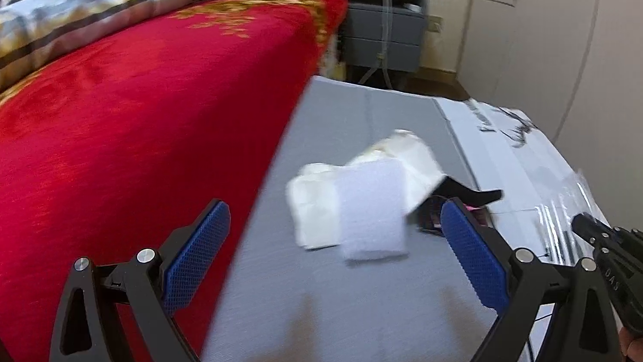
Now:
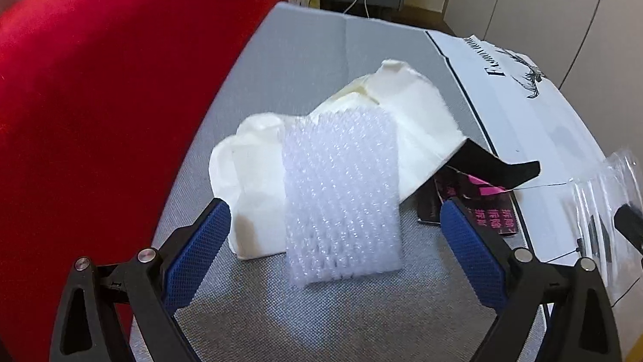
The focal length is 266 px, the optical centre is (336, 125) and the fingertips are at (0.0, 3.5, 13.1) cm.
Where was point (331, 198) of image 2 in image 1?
[364, 212]
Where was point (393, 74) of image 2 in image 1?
[401, 138]
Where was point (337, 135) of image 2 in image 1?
[367, 175]
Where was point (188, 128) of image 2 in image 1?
[257, 172]
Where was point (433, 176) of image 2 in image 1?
[428, 199]
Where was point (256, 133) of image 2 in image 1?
[316, 174]
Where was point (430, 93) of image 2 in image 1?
[424, 150]
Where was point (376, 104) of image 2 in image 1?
[391, 157]
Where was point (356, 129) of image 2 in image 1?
[379, 172]
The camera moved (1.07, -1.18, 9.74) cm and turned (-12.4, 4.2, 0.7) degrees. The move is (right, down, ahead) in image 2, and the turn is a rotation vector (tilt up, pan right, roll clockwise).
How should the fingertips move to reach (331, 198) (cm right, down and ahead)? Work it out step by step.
Match in image 1: (364, 212)
Lens distortion: small
Corrected for the turn = (364, 212) rotated by (12.4, -4.2, -0.7) degrees = (344, 151)
Shift in y = 151 - 198 = -47 px
Pixels from centre = 151 - 125 = 26 px
Depth = (focal length * move down - pixels from centre * move ahead) / shift = (266 * (-1.18) - 26 * 9.74) / (-47) = (-313.88 - 253.24) / (-47) = -567.12 / (-47) = 12.1 cm
Right of the camera = (x - centre x) * depth / focal length = (331 - 336) * 12.1 / 266 = -0.2 cm
Down from the camera = (y - centre y) * depth / focal length = (198 - 125) * 12.1 / 266 = 3.3 cm
Offset = (right, down, depth) - fingertips = (-0.2, 3.3, 12.1) - (0.0, 3.5, 13.1) = (-0.2, -0.2, -1.0) cm
Is that point where the fingertips would close? yes
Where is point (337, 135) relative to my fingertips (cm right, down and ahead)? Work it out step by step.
Match in image 1: (367, 175)
Lens distortion: too large to triangulate
Depth ~ 14.1 cm
Right of the camera = (x - centre x) * depth / focal length = (337 - 336) * 14.1 / 266 = 0.1 cm
Down from the camera = (y - centre y) * depth / focal length = (135 - 125) * 14.1 / 266 = 0.5 cm
Offset = (right, down, depth) - fingertips = (0.1, 0.5, 14.1) - (0.0, 3.5, 13.1) = (0.1, -3.0, 1.0) cm
Is that point where the fingertips would close? no
